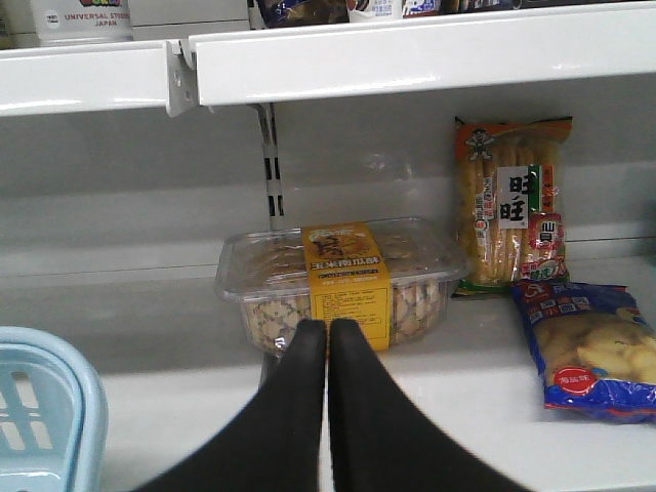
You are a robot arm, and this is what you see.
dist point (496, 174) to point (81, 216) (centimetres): 51.7
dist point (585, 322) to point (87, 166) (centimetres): 57.7
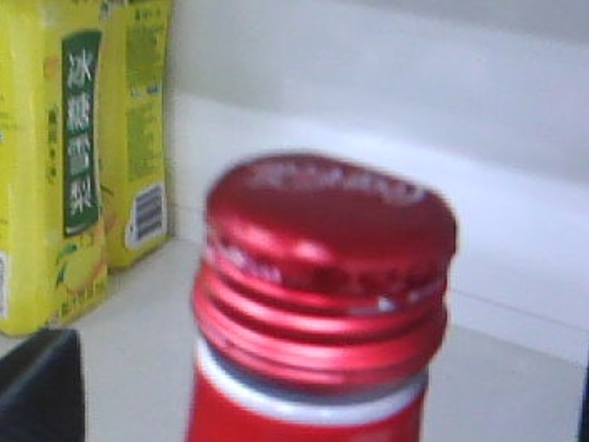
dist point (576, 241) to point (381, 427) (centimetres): 30.5
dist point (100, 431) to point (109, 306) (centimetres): 9.0
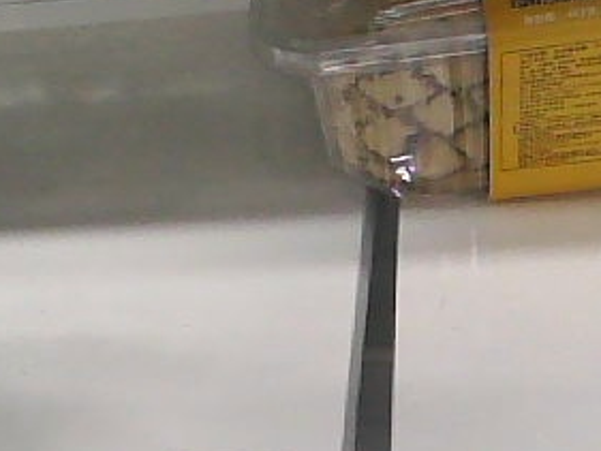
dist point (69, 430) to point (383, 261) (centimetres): 13.8
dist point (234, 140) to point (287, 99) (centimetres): 3.7
